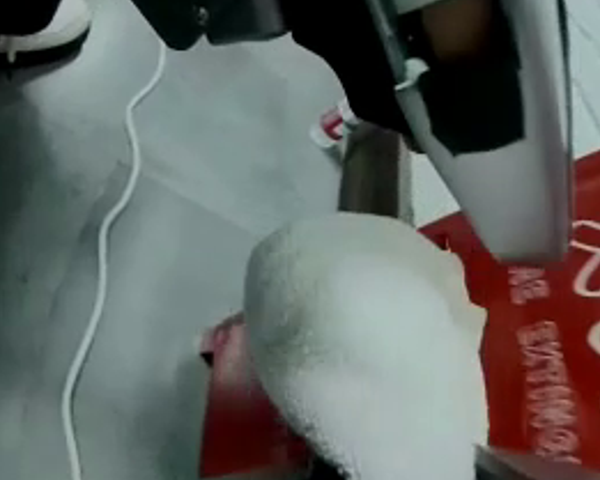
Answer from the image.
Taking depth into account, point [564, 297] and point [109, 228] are 466 mm apart.
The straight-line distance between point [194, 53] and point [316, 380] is 688 mm.
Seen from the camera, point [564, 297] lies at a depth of 134 mm.
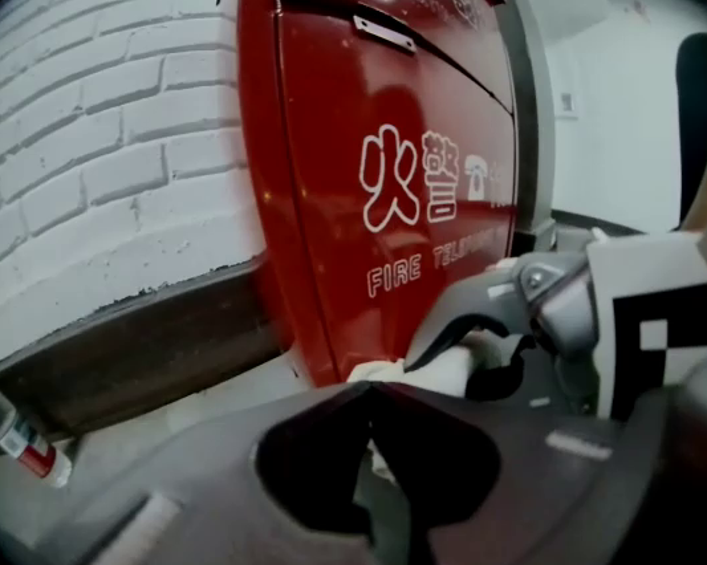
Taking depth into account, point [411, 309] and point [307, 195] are 105 mm apart.
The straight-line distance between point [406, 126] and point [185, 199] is 281 mm.
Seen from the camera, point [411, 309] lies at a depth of 142 mm.
